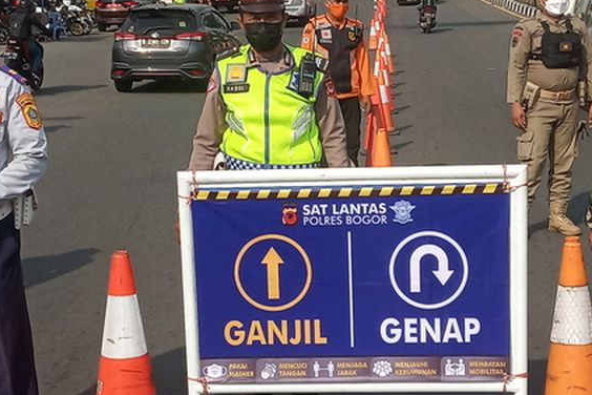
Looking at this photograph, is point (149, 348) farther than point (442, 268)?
Yes

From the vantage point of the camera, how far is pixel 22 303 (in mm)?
4789

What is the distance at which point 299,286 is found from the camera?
4925mm

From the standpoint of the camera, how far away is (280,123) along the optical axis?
5.27 metres

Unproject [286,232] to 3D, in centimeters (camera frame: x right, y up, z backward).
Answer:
(-4, -13, -488)

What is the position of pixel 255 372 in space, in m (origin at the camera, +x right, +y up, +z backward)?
(-0.16, -0.67, -5.02)

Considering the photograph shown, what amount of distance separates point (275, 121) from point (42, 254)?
4.10 m

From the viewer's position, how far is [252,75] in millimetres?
5252

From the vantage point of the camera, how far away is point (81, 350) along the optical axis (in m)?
6.64

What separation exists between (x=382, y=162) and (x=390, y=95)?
306 inches

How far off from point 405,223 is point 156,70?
15906mm

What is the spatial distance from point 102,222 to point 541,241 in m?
3.37

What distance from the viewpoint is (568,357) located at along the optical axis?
16.7 feet

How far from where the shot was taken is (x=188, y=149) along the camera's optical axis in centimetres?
1403

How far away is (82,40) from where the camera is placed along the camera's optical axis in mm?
35494

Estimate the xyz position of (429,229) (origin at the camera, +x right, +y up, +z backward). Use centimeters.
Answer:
(49, -12, -480)

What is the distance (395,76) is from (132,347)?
17.2 m

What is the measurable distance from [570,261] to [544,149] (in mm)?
3919

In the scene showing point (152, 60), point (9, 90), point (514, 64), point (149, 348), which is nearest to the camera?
point (9, 90)

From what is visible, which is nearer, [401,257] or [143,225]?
[401,257]

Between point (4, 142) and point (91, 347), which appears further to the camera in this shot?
point (91, 347)

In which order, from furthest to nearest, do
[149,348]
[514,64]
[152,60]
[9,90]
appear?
[152,60] > [514,64] > [149,348] > [9,90]

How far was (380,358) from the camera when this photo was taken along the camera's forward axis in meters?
4.94
